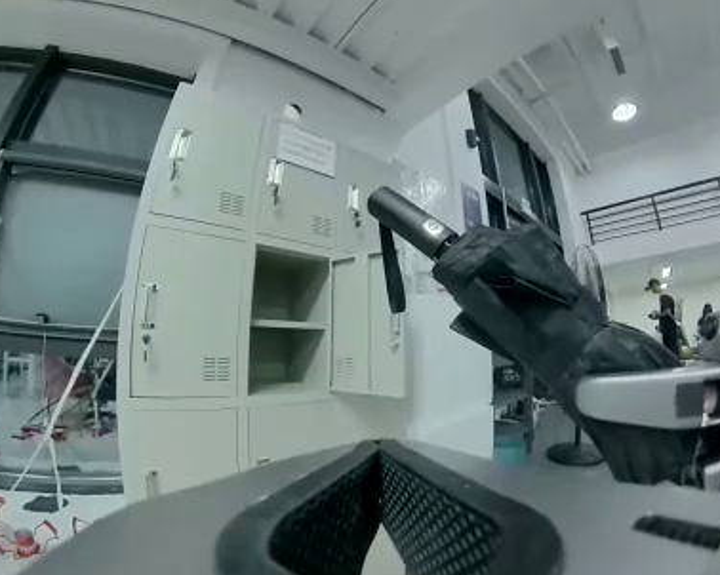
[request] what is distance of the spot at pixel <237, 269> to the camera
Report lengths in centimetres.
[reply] 74.4 cm
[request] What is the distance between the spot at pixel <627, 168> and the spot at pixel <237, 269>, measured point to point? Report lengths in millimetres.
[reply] 7985 mm
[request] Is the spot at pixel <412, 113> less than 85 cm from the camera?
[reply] Nope
